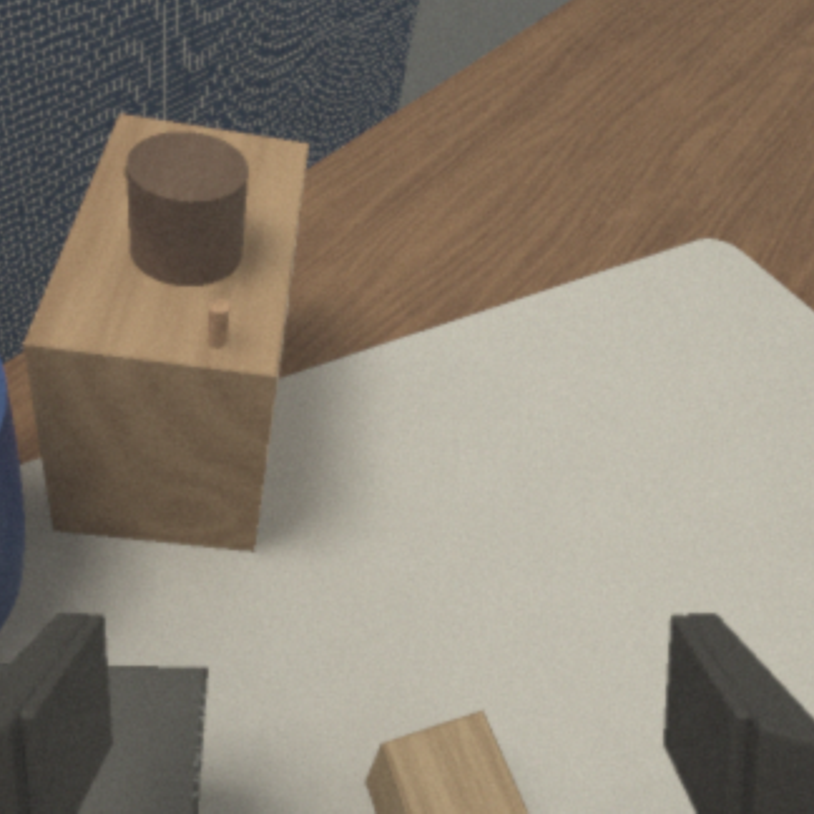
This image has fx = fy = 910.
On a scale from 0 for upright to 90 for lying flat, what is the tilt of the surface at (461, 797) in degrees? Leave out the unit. 90
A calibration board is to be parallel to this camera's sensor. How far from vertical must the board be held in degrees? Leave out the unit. 48
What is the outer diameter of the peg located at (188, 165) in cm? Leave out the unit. 2.6
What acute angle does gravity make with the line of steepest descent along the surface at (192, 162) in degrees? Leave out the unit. 90
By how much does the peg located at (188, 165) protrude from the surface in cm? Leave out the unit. 2.4
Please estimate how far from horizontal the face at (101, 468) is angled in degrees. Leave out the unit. 90
